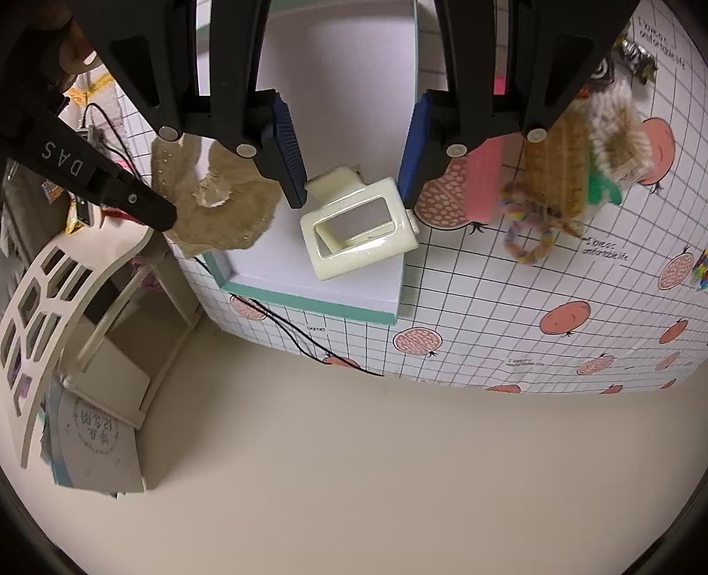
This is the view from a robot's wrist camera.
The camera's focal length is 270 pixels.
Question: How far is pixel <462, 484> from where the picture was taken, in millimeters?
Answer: In camera coordinates, pixel <462, 484> has a depth of 324 mm.

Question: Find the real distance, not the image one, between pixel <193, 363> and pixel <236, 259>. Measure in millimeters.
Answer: Between pixel <193, 363> and pixel <236, 259>, the distance is 333 mm.

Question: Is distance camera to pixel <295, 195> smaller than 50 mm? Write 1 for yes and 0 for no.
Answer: 0

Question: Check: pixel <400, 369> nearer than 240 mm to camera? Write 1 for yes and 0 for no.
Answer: 0

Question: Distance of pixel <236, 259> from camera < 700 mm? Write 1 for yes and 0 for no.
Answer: 1

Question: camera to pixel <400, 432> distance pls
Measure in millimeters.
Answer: Measured from the camera, pixel <400, 432> is 400 mm away.

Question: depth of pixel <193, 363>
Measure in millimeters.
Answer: The distance from the camera to pixel <193, 363> is 484 mm.

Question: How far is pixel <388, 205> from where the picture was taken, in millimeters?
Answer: The distance between the lens and pixel <388, 205> is 117 mm.

